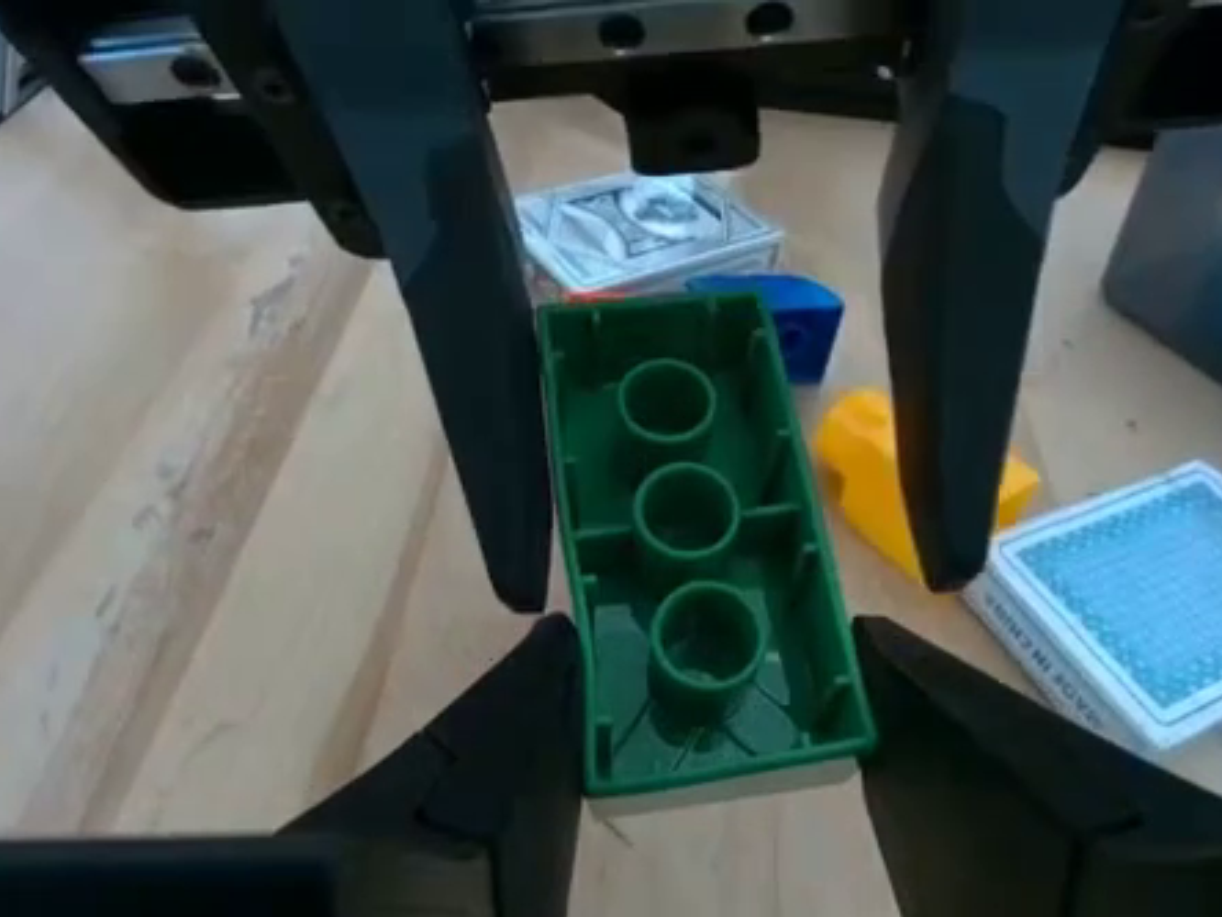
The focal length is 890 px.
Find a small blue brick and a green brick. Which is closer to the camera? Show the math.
Small blue brick: pixel (805, 307), depth ≈ 28.0 cm
Green brick: pixel (708, 648), depth ≈ 10.8 cm
Comparison: 10.8 < 28.0
Closer: green brick
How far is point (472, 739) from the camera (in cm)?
7.3
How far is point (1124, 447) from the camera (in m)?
0.296
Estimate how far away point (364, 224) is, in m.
0.131
